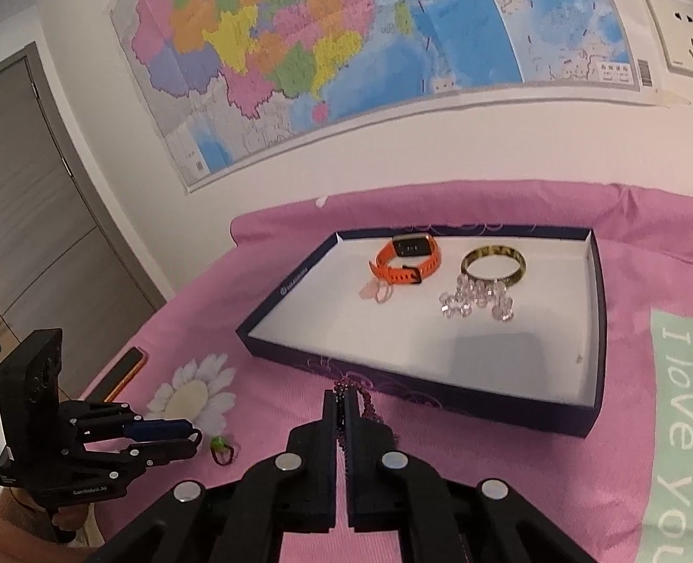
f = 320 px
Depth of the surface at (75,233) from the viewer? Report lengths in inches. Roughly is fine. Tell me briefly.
From the viewpoint of this photo, the surface at (75,233) is 40 inches away.
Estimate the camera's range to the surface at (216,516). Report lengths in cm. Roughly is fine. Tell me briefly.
The surface at (216,516) has a depth from the camera of 6 centimeters.
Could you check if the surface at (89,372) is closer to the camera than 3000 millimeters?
yes
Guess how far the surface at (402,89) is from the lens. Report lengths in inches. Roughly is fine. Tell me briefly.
Looking through the camera, the surface at (402,89) is about 13 inches away.
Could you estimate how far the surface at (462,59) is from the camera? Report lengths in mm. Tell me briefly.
The depth of the surface at (462,59) is 277 millimeters.
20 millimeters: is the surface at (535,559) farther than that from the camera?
yes
